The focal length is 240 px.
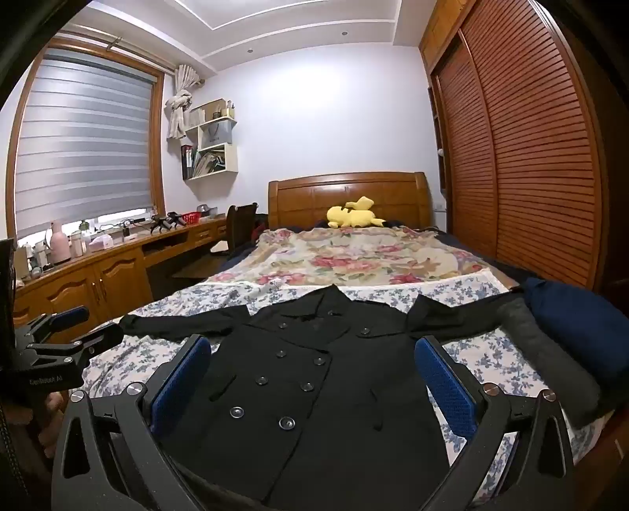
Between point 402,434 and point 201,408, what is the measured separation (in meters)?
0.257

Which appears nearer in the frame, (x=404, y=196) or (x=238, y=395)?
(x=238, y=395)

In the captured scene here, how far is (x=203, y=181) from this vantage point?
2.194 m

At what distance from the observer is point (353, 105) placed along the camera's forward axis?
69.76 inches

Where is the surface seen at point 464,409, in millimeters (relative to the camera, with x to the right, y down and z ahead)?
(52, 48, 61)

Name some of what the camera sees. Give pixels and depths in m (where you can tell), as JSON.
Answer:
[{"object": "black double-breasted coat", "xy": [314, 393]}, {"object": "wooden desk", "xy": [117, 251], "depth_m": 0.993}]

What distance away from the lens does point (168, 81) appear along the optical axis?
1.579 metres

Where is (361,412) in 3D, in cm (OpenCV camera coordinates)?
(6.4, 17.8, 26.4)

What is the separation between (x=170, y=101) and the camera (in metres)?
1.567

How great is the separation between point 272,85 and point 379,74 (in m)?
0.991

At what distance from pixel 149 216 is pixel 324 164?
1.499 meters

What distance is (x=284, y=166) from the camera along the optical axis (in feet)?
6.636

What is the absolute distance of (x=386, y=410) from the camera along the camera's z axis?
0.853 feet

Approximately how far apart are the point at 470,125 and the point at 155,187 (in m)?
2.299

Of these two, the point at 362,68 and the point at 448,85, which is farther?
the point at 362,68

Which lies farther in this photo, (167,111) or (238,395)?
(167,111)

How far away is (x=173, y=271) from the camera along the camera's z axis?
1.515 metres

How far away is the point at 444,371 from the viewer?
81 mm
